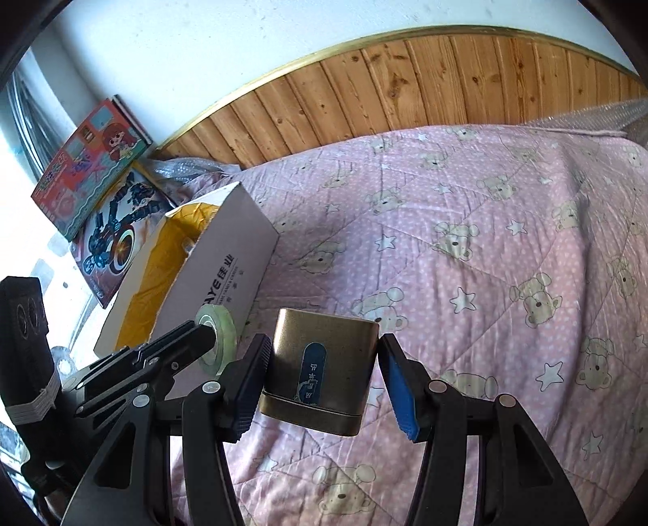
How much distance separates the camera from the spot at pixel [363, 465]?
[1] 17.2 cm
[2] 10.2 cm
Answer:
1
How much distance separates the camera from the spot at pixel [345, 66]?
[1] 170.4 cm
[2] 103.5 cm
[3] 62.8 cm
[4] 38.2 cm
Answer:
4
How much distance separates the camera from the spot at pixel [359, 72]?
[1] 38.7 cm
[2] 20.5 cm
Answer:
1
How much distance separates the camera from the spot at pixel [345, 409]?
[1] 17.4 cm
[2] 32.3 cm
[3] 9.4 cm
[4] 5.1 cm
Answer:
3
How much distance separates the camera from the spot at pixel [519, 163]?
[1] 18.5 cm
[2] 7.5 cm
[3] 11.8 cm
[4] 29.0 cm
Answer:
4
